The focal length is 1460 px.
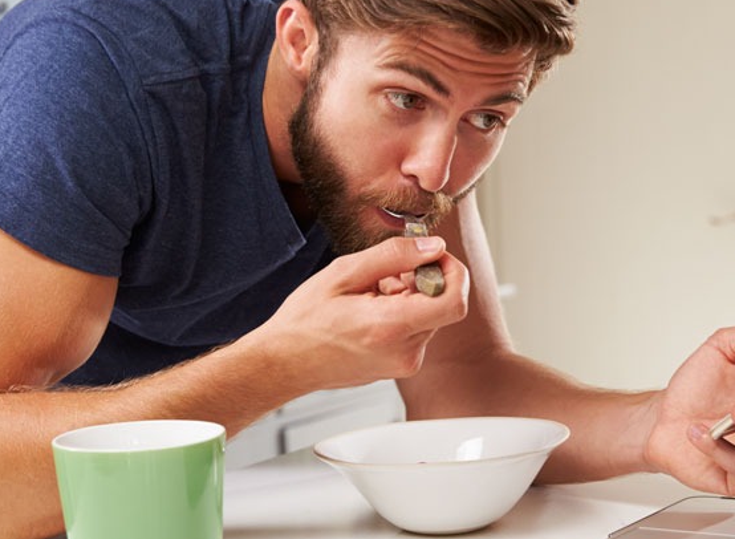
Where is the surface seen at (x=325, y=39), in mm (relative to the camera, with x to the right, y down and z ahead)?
(-36, -195, 1236)

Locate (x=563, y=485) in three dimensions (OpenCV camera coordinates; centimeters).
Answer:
(16, 17, 118)

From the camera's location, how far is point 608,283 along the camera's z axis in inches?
162

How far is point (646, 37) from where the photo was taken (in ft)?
13.0

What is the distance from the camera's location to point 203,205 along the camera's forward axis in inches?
49.7

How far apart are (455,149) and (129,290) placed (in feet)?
1.01

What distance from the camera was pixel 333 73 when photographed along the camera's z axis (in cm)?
123

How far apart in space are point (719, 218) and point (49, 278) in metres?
3.05

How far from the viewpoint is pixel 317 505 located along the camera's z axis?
3.67 feet

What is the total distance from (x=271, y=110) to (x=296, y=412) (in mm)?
1469

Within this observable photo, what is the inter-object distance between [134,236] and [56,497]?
27 centimetres

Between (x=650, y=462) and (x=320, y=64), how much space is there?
0.43 meters

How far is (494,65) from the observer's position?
1182 millimetres

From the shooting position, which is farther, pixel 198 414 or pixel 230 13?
pixel 230 13

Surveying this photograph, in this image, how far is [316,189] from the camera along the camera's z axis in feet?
4.19

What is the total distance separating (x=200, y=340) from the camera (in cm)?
140

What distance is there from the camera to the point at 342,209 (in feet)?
4.15

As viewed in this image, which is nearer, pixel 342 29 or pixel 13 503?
pixel 13 503

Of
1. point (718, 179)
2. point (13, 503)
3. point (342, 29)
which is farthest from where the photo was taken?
point (718, 179)

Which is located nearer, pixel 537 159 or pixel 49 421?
pixel 49 421

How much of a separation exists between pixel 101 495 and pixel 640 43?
132 inches

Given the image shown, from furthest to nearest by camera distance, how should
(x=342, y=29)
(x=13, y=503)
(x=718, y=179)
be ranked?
(x=718, y=179) → (x=342, y=29) → (x=13, y=503)

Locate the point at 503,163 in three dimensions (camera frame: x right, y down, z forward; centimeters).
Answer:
(39, -30, 422)
